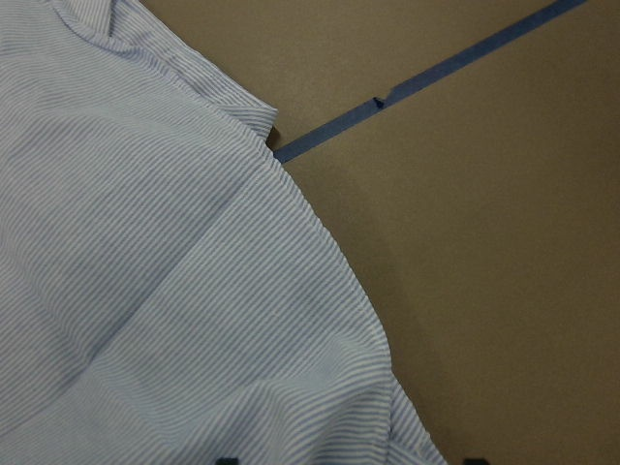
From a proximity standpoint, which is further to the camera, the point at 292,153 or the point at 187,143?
the point at 292,153

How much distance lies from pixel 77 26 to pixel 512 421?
1.078 feet

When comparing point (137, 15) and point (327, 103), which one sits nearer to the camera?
point (327, 103)

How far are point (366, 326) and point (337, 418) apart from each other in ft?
0.128

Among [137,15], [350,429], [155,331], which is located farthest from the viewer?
[137,15]

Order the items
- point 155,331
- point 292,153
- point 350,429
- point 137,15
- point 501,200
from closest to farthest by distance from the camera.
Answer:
point 350,429 < point 155,331 < point 501,200 < point 292,153 < point 137,15

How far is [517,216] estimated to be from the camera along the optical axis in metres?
0.222

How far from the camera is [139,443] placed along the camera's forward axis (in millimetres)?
176

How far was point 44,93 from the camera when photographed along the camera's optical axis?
247mm

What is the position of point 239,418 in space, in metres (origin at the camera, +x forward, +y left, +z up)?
(0.183, 0.029, -0.077)

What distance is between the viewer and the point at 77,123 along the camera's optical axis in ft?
0.760

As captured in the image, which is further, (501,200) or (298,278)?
(501,200)

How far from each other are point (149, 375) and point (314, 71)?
0.189m

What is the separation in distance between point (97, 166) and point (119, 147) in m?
0.014

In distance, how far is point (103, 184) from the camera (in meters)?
0.217

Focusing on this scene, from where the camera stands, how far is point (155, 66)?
0.891ft

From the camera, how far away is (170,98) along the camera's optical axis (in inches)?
10.02

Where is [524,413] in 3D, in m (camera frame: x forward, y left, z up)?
(0.189, -0.090, -0.077)

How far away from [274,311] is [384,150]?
0.107m

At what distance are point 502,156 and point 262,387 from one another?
167mm

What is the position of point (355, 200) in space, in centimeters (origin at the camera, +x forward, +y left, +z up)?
(23.3, -2.3, 1.6)

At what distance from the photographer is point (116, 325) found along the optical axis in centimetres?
20.7

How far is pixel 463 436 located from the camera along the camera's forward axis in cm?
18.8
